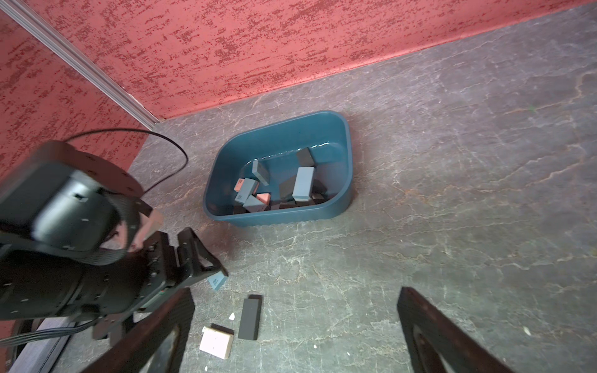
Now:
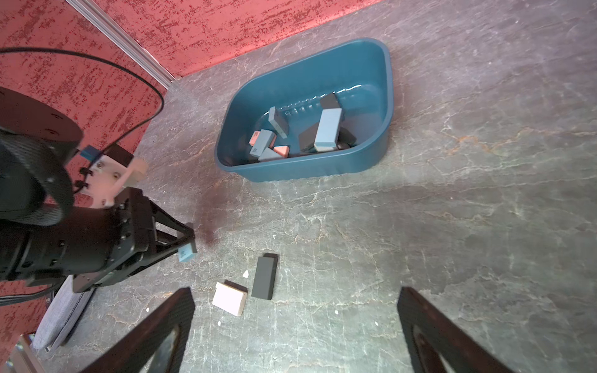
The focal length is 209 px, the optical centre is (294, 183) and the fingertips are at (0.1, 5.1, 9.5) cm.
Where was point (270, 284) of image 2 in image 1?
[256, 324]
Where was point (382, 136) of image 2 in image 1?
[347, 191]
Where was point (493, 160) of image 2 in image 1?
[429, 210]
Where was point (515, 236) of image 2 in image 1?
[446, 271]
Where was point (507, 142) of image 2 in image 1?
[437, 196]
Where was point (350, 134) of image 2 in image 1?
[322, 185]
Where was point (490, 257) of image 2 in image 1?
[430, 289]
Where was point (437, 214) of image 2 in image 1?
[391, 254]
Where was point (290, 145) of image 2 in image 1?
[271, 192]
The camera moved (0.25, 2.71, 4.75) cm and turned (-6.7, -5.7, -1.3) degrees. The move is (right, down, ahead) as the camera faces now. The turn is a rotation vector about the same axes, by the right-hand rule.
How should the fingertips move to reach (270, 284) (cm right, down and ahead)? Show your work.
Same point in image 1: (256, 324)
Lens distortion: small
Corrected for the turn = (256, 324) rotated by (6.7, 5.7, 1.3) degrees = (276, 289)
Parallax in x = 276 − 270 = 6 px, too small to triangulate
Depth by eye ≈ 25.0 cm
Right of the camera ≈ -2.9 cm
Down from the camera ≈ 11.3 cm
From the fingertips = (right, down, depth) − fingertips = (-2.9, 11.3, 25.0) − (0.1, 5.1, 9.5) = (-3.0, 6.2, 15.5) cm
Between the fingers? no
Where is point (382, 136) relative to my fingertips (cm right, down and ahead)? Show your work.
Same point in image 1: (347, 191)
Lens distortion: small, but non-square pixels can throw off triangulation
Depth by eye ≈ 20.7 cm
Right of the camera ≈ 8.7 cm
Down from the camera ≈ -4.3 cm
From the fingertips = (right, down, depth) − fingertips = (8.7, -4.3, 20.7) − (0.1, 5.1, 9.5) = (8.6, -9.4, 11.2) cm
Between the fingers? no
